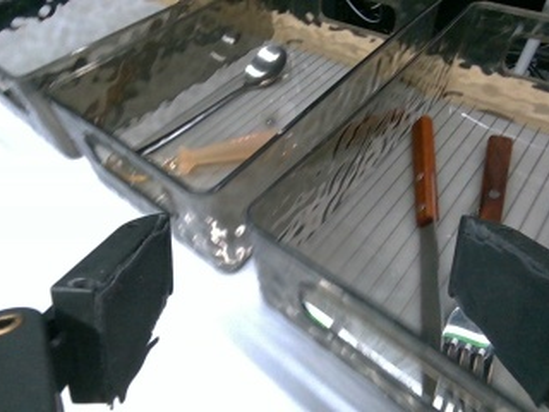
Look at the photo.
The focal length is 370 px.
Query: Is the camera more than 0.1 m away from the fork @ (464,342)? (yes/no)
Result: Yes
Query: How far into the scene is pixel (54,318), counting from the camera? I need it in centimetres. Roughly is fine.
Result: 6 cm
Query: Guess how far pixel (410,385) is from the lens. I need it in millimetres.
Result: 149 mm
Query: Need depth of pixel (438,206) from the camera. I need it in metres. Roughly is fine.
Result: 0.24 m
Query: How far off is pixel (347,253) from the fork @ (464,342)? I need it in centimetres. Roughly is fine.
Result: 8 cm
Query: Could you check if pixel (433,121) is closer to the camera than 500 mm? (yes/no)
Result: Yes
